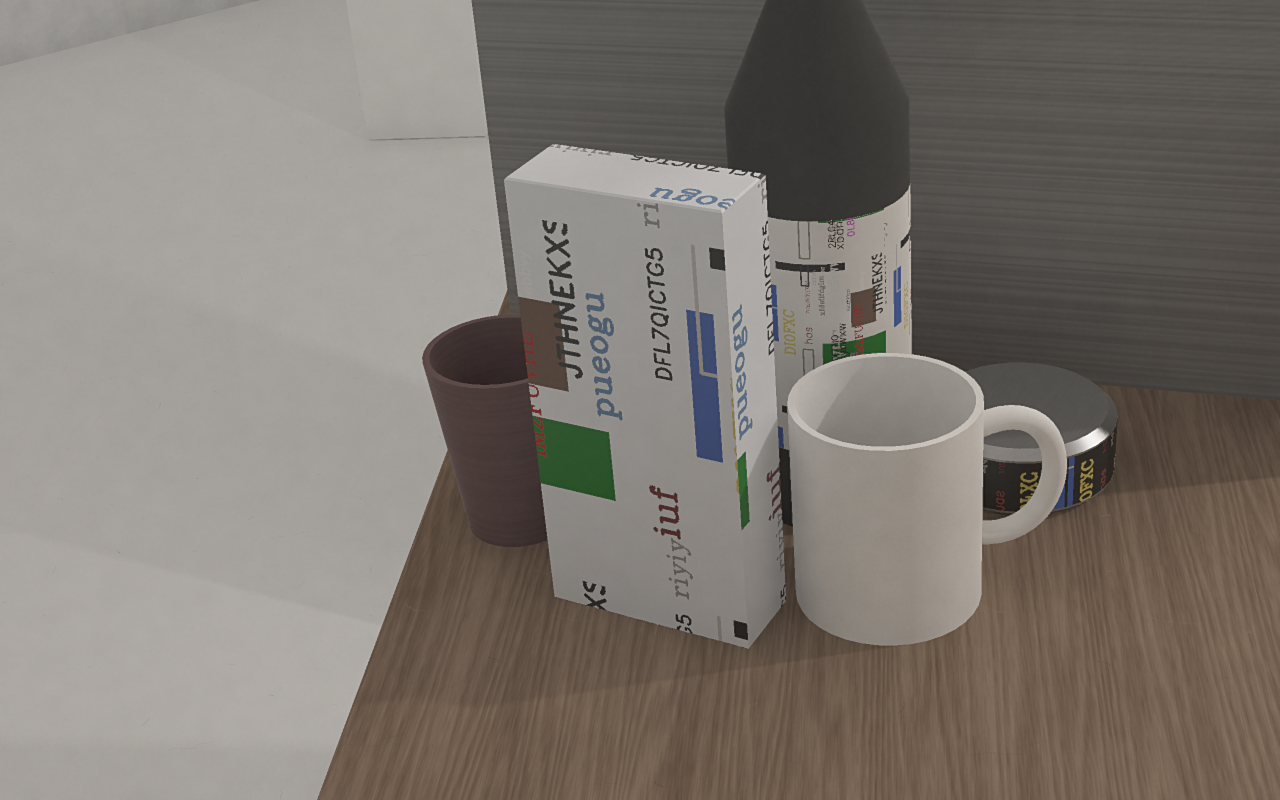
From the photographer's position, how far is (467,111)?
3254 millimetres

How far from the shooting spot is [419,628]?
81.2 centimetres

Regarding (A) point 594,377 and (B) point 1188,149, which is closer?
(A) point 594,377

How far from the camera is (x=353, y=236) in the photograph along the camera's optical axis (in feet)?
9.726

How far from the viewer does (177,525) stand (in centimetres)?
228.3

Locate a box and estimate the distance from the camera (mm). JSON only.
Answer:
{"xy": [652, 386], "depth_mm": 740}

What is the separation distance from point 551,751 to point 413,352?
75.26 inches

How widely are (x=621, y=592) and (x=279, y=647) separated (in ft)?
4.339

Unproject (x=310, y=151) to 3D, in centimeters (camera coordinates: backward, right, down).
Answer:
(-328.3, -56.2, -42.4)

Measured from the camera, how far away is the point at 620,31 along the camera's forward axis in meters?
0.929

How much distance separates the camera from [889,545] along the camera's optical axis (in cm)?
75.3

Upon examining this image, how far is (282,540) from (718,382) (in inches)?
62.49

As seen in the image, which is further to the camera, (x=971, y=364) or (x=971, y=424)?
(x=971, y=364)

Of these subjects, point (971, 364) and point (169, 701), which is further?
point (169, 701)

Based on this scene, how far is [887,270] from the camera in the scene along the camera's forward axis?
79.9 cm

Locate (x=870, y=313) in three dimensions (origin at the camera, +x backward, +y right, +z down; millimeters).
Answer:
(-802, 96, -36)

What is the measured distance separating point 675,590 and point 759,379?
102mm

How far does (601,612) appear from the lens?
2.663 feet
